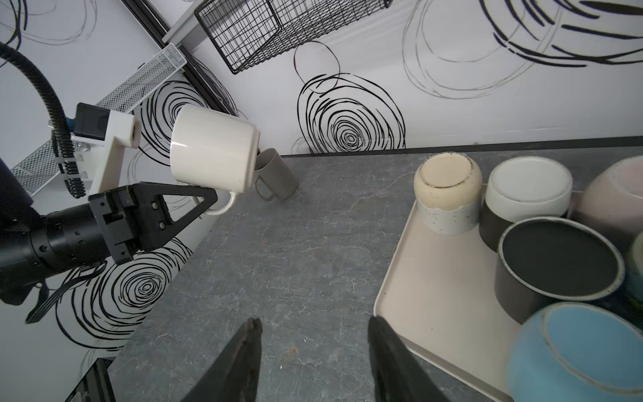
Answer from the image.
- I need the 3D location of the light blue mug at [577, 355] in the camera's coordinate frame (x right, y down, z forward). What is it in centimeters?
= [18.4, 10.2, 15.7]
